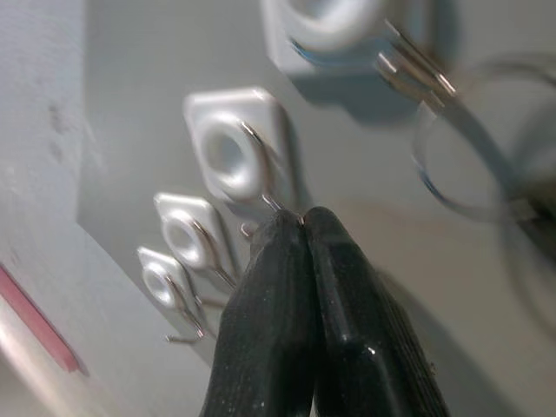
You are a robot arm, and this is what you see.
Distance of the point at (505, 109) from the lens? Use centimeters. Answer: 7.5 centimeters
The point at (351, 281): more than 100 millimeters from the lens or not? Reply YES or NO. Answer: NO
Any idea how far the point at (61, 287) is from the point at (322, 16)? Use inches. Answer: 17.1 inches
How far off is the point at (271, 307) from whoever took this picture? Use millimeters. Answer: 60 millimeters
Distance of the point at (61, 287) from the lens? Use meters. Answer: 0.397 meters
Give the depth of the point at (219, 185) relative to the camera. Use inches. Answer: 5.1 inches
